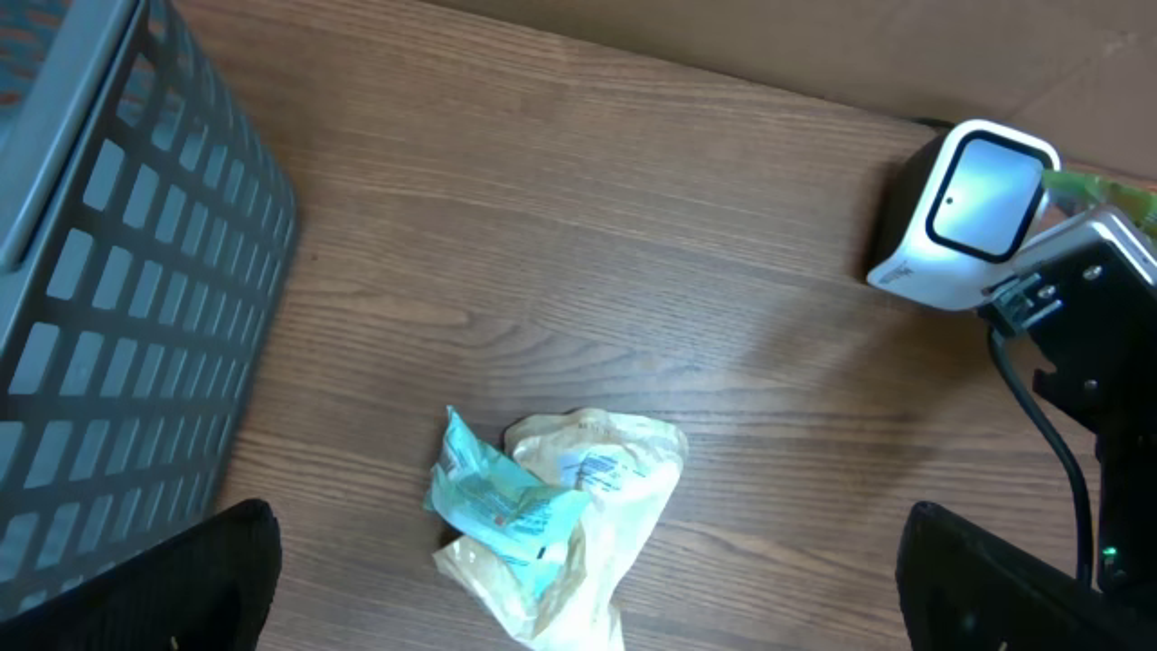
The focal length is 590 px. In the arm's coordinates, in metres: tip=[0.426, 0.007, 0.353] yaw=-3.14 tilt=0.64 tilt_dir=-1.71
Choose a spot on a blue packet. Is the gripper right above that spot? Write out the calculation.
Blue packet: at (519, 514)
Where the gripper would land: (531, 455)
Offset right in the picture ~ -0.007 m
Offset up in the picture ~ -0.035 m
Picture right, in the arm's axes = (cos(yaw), sin(yaw)) = (cos(-3.14), sin(-3.14)) = (-1.000, -0.002)
Picture up, in the arm's axes = (-sin(yaw), cos(yaw)) = (0.002, -1.000)
Move = offset right * picture right + offset up * picture up = -0.007 * (-1.000, -0.002) + (-0.035) * (0.002, -1.000) = (0.007, 0.035) m
Target = tip + move = (0.426, 0.007) + (0.007, 0.035) = (0.433, 0.042) m
Length of the move = sqrt(0.007**2 + 0.035**2) = 0.036 m
Lined up (within 0.02 m)? 0.036 >= 0.02, so no
